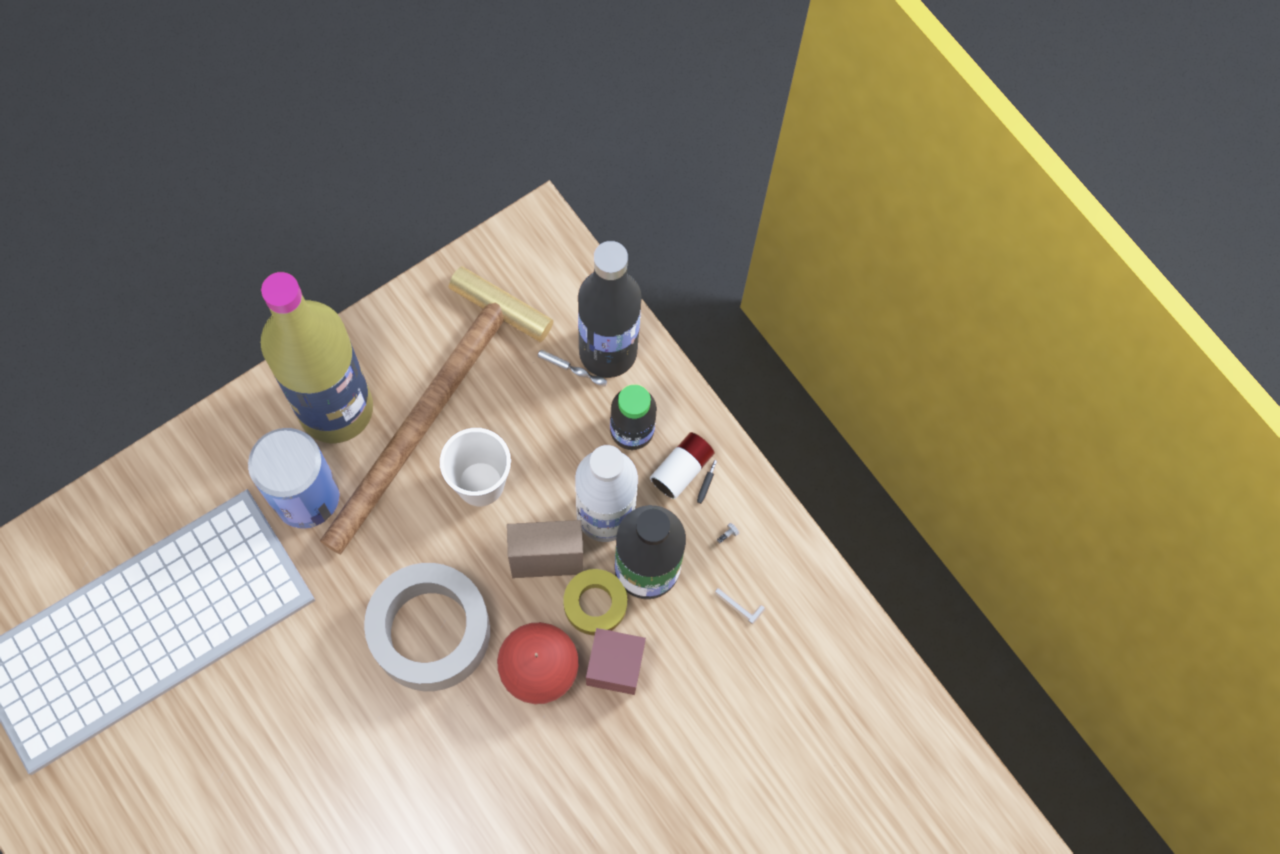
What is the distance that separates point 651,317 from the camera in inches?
65.07

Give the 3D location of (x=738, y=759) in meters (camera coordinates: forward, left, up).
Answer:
(1.515, -0.093, -0.313)

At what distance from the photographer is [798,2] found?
278.2cm

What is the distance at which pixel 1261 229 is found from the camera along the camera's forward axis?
2.671 m

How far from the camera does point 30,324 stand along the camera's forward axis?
2.557 m

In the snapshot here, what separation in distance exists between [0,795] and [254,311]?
3.967 feet

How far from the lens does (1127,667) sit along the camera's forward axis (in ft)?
6.876

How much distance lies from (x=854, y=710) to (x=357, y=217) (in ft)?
4.669

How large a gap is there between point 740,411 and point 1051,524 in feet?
2.104

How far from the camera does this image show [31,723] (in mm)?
1490

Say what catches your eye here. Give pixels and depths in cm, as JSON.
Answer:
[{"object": "battery", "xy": [682, 465], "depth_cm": 157.0}]

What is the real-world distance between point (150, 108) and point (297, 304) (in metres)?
1.508

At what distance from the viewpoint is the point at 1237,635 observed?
1776 mm

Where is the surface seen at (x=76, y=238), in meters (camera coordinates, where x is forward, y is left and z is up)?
(2.605, 0.912, 0.305)

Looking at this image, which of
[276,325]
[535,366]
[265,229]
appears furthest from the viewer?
[265,229]

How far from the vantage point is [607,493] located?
56.85 inches

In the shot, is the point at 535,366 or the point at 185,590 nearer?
the point at 185,590

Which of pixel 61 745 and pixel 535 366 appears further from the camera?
pixel 535 366
